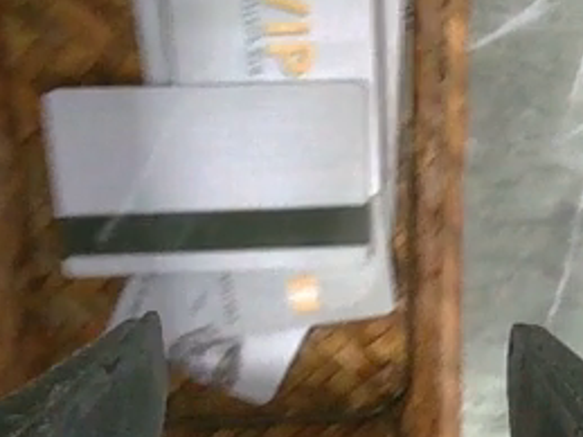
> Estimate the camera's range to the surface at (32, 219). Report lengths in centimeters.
It's roughly 27.9 cm from the lens.
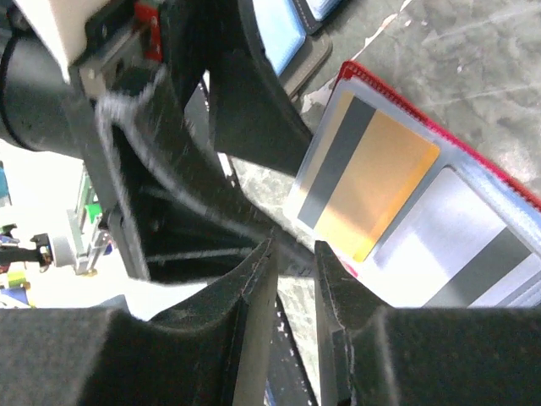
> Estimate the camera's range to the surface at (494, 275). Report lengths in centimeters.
It's roughly 13.9 cm from the lens.
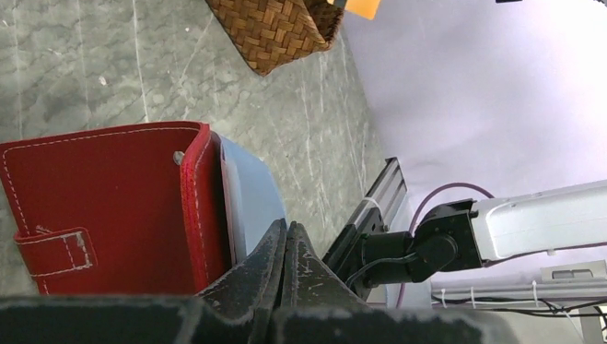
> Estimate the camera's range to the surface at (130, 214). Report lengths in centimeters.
It's roughly 17.7 cm from the lens.
